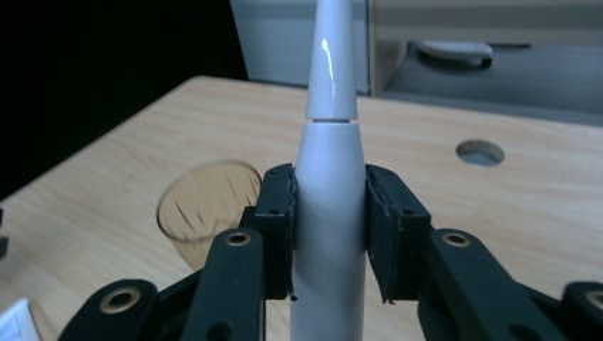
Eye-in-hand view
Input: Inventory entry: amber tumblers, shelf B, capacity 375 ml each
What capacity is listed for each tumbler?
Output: 375 ml each
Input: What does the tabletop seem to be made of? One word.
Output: Wood
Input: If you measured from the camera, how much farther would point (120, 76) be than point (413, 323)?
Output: 0.956 metres
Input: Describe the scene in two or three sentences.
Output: A black gripper holds a glossy white, tapered object upright between its two jaws. Behind it is a pale wood-grain table with a see-through, amber-tinted cup and a round hole in its surface. The area beyond the table is dim, with a very dark patch on the left.
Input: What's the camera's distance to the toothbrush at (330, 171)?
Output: 0.089 metres
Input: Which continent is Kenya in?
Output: Kenya is in Africa.
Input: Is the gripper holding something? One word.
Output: Yes
